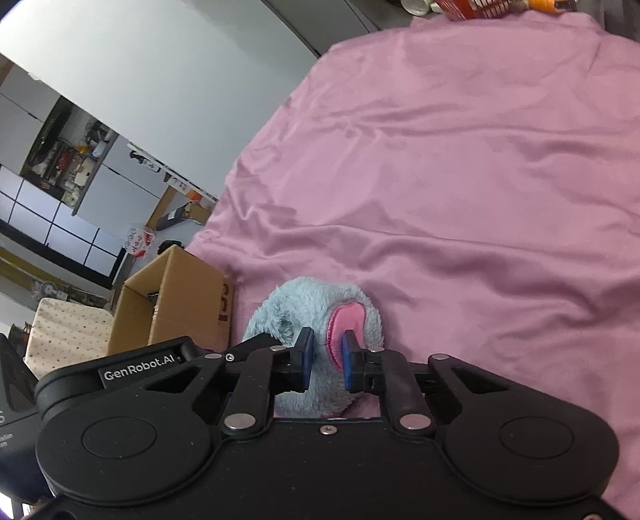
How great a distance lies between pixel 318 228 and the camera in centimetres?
26.1

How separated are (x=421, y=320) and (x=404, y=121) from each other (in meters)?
0.192

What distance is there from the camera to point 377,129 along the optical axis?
10.85 inches

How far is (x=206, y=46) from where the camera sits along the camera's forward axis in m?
0.934

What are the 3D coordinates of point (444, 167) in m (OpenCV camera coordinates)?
(0.088, -0.073, 0.206)

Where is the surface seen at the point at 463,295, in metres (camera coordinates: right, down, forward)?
(0.076, 0.018, 0.157)

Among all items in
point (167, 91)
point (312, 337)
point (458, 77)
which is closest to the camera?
point (312, 337)

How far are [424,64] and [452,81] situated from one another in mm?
54

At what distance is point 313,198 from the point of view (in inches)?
11.61

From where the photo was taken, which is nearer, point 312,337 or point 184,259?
point 312,337

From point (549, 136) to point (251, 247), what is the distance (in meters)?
0.306

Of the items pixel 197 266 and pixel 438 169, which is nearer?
pixel 438 169

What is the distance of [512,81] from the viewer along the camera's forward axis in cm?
19.1

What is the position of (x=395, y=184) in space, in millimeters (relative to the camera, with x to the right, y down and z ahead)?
(54, -65, 233)

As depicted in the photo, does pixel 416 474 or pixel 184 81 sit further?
pixel 184 81

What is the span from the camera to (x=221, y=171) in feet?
4.107

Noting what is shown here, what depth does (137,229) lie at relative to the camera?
1.932 m

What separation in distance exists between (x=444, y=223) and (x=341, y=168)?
137 millimetres

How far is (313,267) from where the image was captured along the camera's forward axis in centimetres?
25.2

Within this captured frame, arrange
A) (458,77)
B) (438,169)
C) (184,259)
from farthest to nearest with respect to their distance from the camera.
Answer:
1. (184,259)
2. (458,77)
3. (438,169)

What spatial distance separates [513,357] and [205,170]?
1341mm

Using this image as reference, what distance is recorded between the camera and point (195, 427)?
5.0cm

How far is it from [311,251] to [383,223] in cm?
7.1
